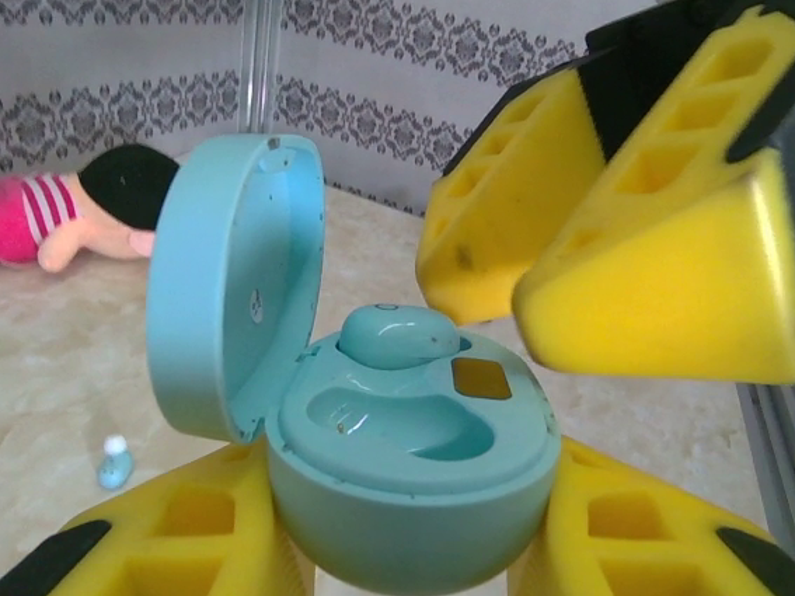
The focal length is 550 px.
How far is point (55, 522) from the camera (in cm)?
28.0
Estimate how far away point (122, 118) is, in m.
0.638
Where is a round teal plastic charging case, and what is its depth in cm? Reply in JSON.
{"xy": [412, 436], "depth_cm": 7.7}
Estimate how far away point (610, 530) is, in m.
0.069
